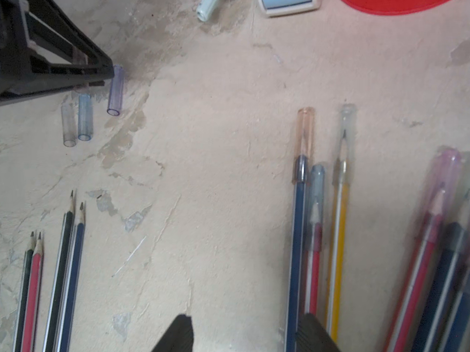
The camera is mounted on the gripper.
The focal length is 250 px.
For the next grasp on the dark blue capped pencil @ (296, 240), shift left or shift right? Right
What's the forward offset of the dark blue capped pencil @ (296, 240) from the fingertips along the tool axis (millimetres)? 57 millimetres
